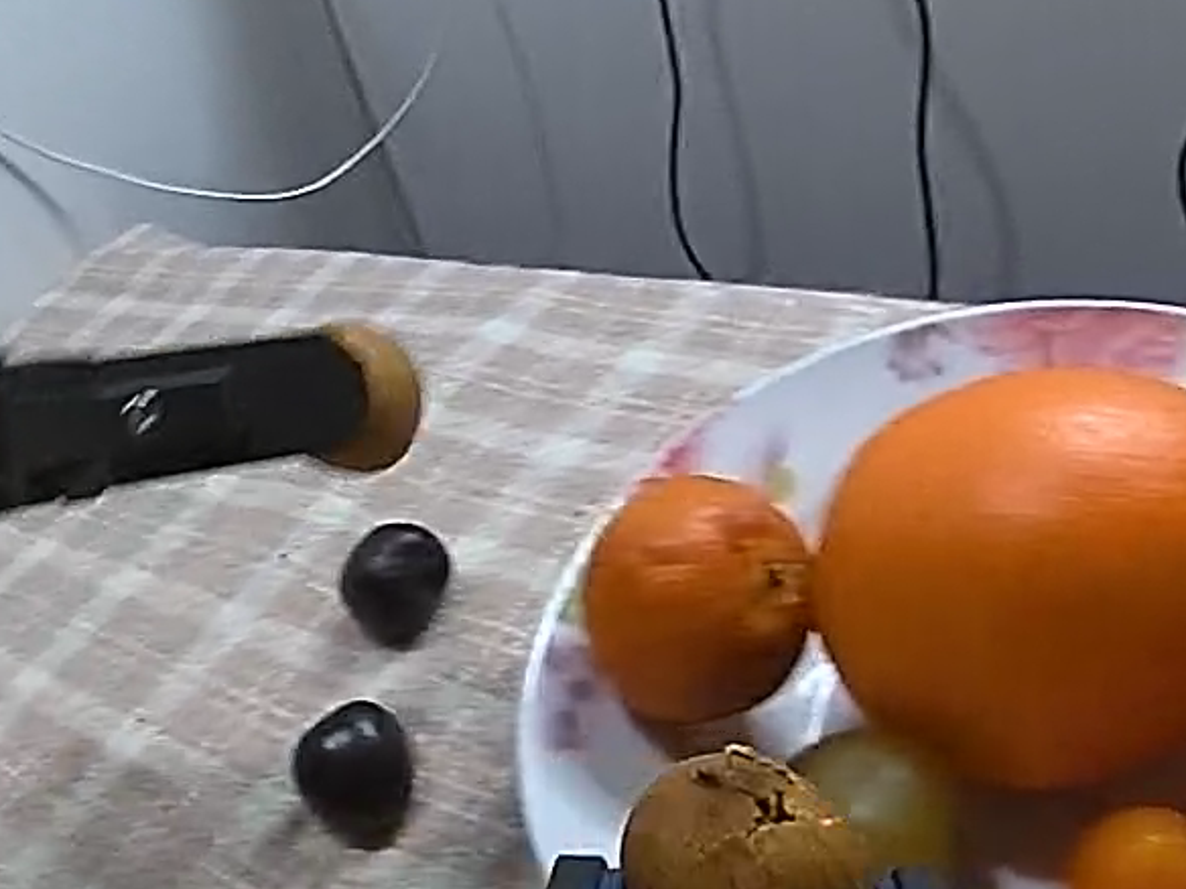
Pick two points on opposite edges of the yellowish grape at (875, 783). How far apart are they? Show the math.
Actual span ≈ 2.5 cm
Opposite edges: (833, 735), (950, 867)
Apparent span = √((950 - 833)² + (867 - 735)²) = 176 px
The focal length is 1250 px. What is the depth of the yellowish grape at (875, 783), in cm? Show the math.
Distance = focal length × actual span / apparent span = 1250 × 2.5 / 176 = 17.8 cm
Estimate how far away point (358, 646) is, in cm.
26.9
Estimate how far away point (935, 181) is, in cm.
49.8
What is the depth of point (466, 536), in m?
0.288
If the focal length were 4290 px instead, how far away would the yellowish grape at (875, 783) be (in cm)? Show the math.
Distance = focal length × actual span / apparent span = 4290 × 2.5 / 176 = 60.9 cm
